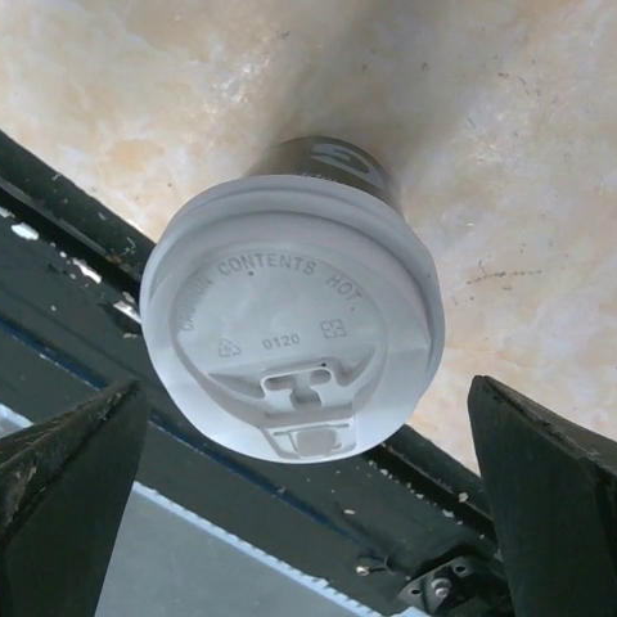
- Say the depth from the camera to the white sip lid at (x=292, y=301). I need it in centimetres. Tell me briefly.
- Looks like 14.3 cm.
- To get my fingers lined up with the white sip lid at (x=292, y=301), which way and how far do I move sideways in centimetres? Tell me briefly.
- Roughly 0.4 cm left for the white sip lid at (x=292, y=301).
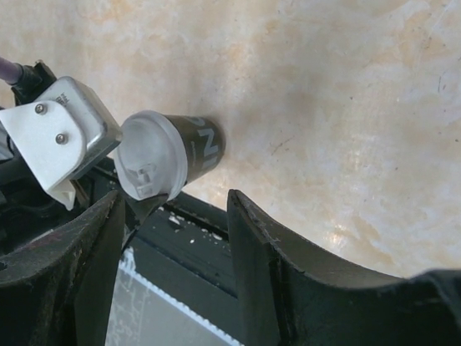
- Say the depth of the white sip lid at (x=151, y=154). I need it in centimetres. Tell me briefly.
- Looks like 34.0 cm.
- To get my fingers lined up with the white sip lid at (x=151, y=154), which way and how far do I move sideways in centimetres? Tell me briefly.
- Roughly 2.7 cm left for the white sip lid at (x=151, y=154).
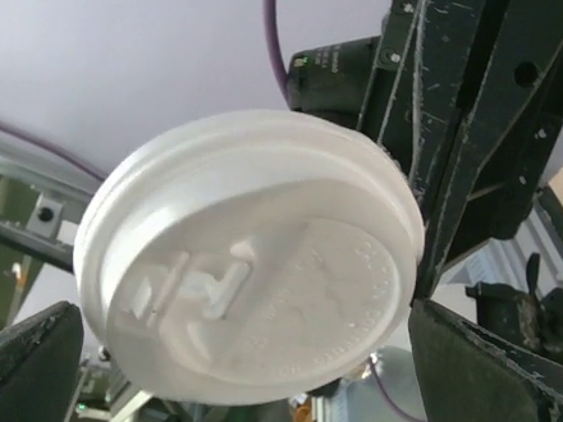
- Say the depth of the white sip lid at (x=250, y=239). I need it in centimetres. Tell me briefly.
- Looks like 12.0 cm.
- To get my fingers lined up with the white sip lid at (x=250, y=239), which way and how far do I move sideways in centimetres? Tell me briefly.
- Roughly 0.2 cm right for the white sip lid at (x=250, y=239).
